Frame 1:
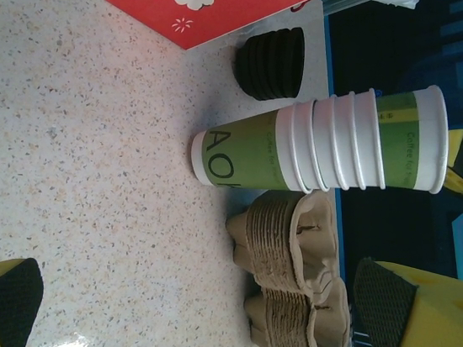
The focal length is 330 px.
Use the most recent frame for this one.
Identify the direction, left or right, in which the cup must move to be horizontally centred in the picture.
Left.
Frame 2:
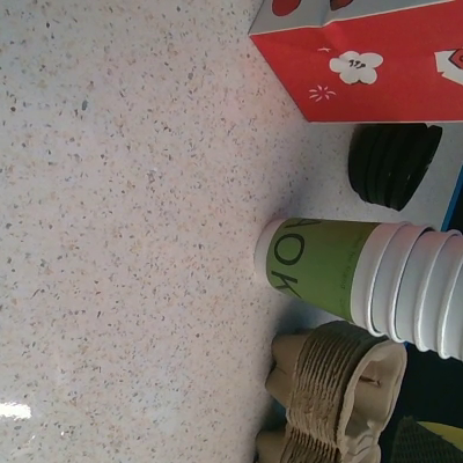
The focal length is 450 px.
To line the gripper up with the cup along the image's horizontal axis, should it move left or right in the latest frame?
Right.
